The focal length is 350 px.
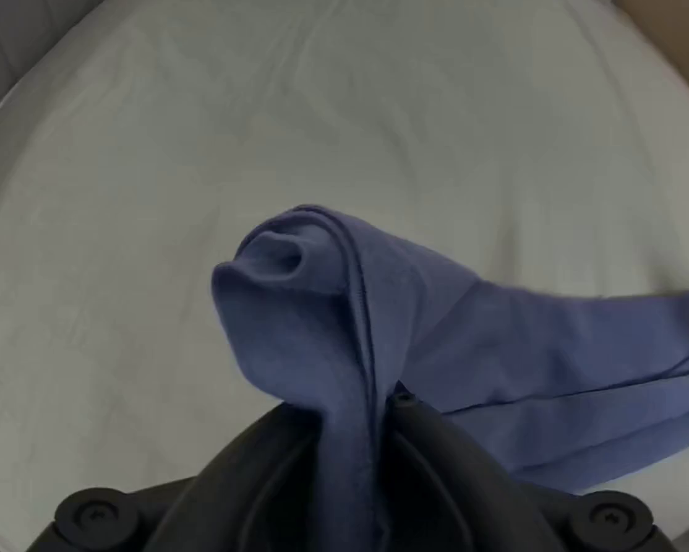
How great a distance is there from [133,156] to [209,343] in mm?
233

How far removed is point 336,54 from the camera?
1.310ft

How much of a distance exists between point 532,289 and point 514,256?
3.4cm

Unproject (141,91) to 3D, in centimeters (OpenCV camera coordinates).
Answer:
(-27.9, -23.8, 37.7)

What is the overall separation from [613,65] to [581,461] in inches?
25.94

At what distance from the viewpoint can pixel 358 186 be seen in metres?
0.309

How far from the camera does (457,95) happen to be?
366mm

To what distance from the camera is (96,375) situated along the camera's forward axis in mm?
234

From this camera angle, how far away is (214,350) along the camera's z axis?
24.8cm

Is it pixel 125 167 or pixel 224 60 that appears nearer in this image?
pixel 125 167

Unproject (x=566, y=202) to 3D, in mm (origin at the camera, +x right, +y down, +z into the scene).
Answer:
(226, -69, 306)

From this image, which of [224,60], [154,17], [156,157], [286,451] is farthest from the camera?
[154,17]

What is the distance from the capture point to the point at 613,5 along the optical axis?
62.0 centimetres

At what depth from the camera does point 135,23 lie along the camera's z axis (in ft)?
1.577

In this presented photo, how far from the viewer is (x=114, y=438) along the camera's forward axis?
216 millimetres

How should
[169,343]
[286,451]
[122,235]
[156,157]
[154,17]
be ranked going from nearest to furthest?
[286,451] → [169,343] → [122,235] → [156,157] → [154,17]

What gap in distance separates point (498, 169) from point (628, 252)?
16.6 cm

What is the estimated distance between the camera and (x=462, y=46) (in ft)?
1.364

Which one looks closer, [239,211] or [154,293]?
[154,293]

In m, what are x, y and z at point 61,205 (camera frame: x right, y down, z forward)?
(-0.313, -0.065, 0.301)

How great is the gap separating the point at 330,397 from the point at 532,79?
0.504 m

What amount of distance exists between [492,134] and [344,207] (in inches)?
7.55

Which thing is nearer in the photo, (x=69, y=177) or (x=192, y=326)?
(x=192, y=326)
